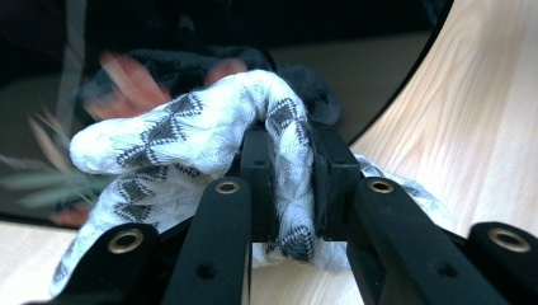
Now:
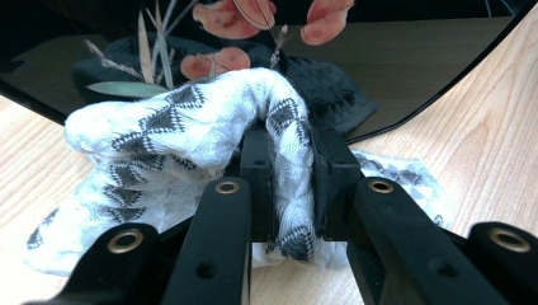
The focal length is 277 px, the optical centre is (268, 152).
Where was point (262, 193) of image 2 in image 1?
on the gripper
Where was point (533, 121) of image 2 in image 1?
[462, 138]
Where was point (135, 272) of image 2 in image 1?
on the gripper
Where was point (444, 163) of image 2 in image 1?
hidden
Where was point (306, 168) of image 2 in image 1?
moved
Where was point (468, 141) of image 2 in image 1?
[404, 164]
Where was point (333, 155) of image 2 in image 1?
on the gripper
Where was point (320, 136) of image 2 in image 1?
on the gripper
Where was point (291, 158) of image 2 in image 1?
moved
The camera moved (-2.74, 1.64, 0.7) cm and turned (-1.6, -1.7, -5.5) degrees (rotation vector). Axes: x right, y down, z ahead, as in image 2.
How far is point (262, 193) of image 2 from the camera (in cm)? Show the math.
Match in image 1: it moves with the camera, so can't triangulate
Estimated depth ≈ 8.0 cm
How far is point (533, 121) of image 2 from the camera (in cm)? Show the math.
Match in image 1: (462, 138)
Lens distortion: small
Corrected for the turn = (462, 138) rotated by (1.6, 1.7, 5.5) degrees = (476, 149)
Parallax in x = 476 − 533 = -57 px
Pixels from centre = 476 − 268 = 208 px
Depth = (focal length × move right − pixels from centre × move ahead) / parallax = (277 × (-2.74) − 208 × 0.7) / (-57) = (-758.98 − 145.6) / (-57) = -904.58 / (-57) = 15.9 cm
